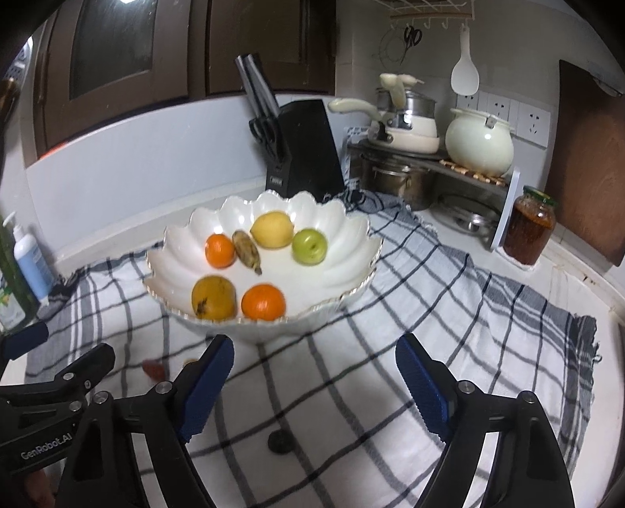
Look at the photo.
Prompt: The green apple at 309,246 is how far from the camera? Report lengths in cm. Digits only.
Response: 31.7

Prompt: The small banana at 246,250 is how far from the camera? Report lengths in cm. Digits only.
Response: 32.4

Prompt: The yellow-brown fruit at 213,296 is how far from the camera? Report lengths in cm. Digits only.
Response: 22.3

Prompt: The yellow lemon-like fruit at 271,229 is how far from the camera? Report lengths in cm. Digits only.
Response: 34.5

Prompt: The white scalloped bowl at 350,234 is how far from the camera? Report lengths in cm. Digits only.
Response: 33.6

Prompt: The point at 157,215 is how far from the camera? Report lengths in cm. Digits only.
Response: 41.2

